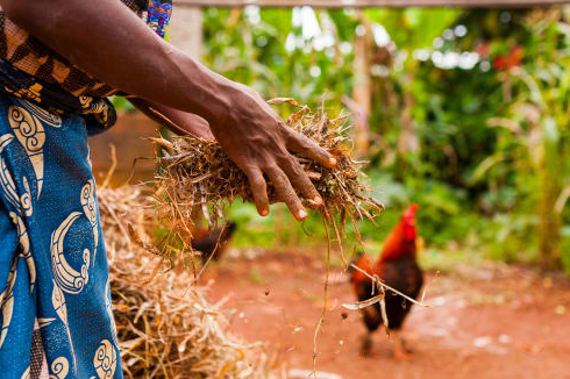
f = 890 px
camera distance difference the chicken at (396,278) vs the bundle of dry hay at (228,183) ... 145.3 cm
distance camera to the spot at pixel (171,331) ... 149.3 cm
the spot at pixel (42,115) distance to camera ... 97.2 cm
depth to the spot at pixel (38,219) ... 96.3 cm
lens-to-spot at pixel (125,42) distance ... 87.7 cm
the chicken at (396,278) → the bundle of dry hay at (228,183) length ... 156.7 cm
